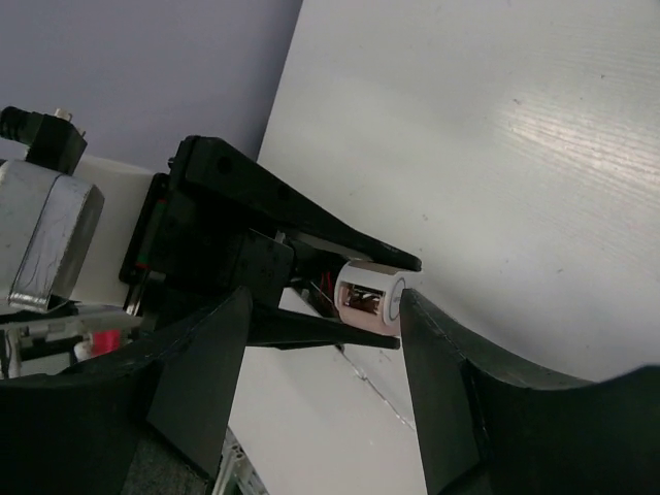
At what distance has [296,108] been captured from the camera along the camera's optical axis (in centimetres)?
68.0

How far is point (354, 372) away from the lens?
0.586m

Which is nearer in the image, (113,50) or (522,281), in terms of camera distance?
(522,281)

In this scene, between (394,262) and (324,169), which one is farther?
(324,169)

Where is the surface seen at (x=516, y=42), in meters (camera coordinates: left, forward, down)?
(-0.183, 0.414, -0.208)

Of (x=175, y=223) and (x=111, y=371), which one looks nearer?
(x=111, y=371)

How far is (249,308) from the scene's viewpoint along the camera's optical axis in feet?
0.488

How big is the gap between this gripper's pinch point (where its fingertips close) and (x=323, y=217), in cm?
5.9

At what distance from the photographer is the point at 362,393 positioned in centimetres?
57.4

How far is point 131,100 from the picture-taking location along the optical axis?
636mm

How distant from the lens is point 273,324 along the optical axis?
188 mm

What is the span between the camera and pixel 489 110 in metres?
0.436

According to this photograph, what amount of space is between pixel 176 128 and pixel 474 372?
728mm

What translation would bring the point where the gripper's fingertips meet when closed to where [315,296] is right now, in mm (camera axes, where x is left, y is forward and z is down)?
(32, 488, 62)

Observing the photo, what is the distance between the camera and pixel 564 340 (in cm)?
38.3

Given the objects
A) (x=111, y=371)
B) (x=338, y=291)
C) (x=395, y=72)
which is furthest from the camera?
(x=395, y=72)

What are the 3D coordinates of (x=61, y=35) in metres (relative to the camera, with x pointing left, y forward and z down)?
(0.380, 0.547, -0.286)

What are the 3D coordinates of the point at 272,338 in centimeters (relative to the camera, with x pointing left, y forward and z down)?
(3.1, 19.0, 4.4)

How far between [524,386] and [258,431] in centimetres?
80.9

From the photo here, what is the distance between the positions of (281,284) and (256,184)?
0.078 m

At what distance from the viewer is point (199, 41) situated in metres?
0.653

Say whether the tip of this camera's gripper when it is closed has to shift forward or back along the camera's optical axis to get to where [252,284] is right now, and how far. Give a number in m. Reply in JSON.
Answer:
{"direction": "forward", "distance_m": 0.073}

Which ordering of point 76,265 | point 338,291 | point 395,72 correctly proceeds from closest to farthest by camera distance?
point 76,265 < point 338,291 < point 395,72

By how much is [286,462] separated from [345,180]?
502 mm

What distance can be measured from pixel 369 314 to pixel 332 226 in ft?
0.151

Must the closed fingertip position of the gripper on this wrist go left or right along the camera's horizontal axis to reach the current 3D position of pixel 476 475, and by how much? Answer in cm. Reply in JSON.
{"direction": "right", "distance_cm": 3.1}

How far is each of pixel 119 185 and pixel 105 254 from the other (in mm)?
28
